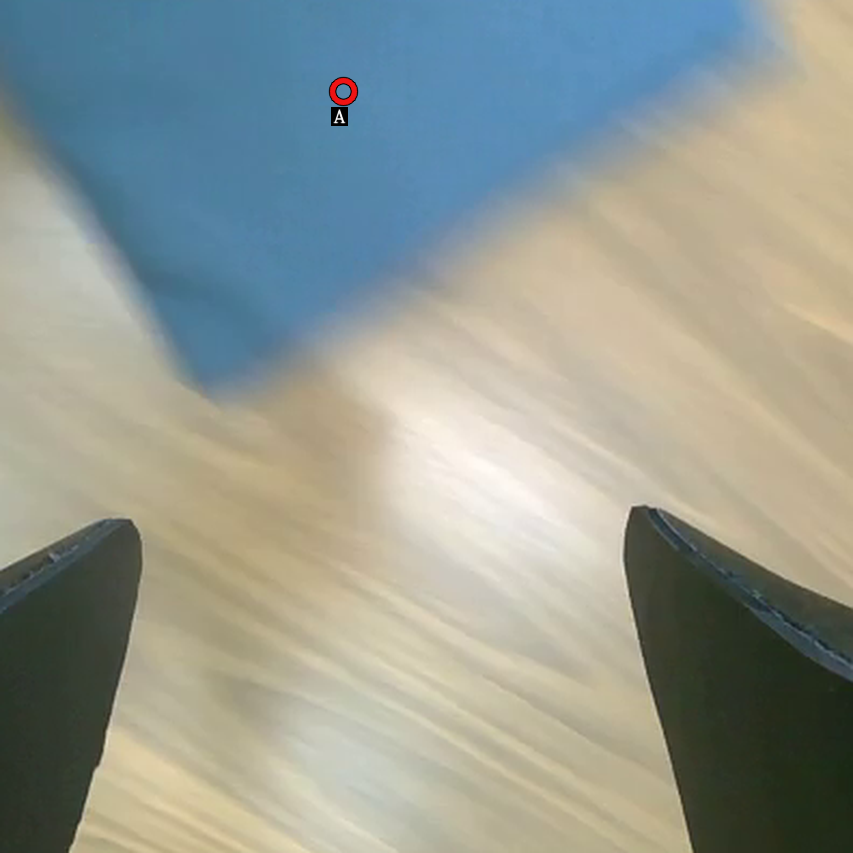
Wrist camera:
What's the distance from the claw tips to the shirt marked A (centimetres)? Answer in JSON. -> {"answer_cm": 16.6}
